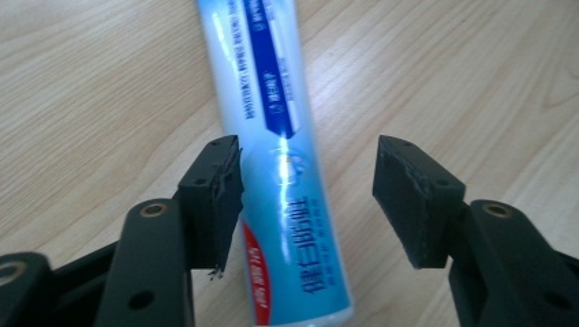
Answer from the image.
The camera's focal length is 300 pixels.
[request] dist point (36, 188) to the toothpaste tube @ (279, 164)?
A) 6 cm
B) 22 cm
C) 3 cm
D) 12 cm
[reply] D
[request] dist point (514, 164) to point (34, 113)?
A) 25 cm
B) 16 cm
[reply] A
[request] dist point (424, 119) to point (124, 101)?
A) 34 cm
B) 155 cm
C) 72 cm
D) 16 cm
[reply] D
